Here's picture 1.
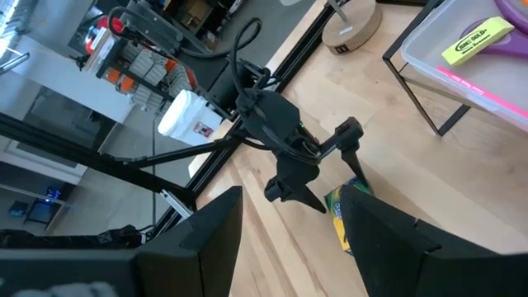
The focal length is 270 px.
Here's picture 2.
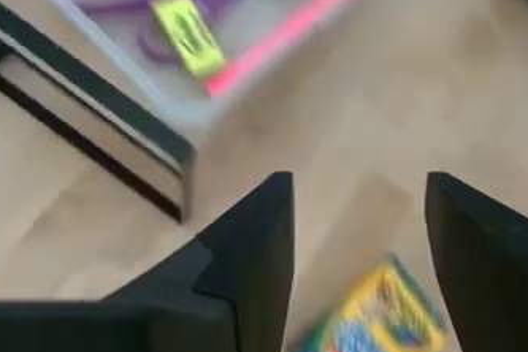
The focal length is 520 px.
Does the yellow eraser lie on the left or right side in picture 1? right
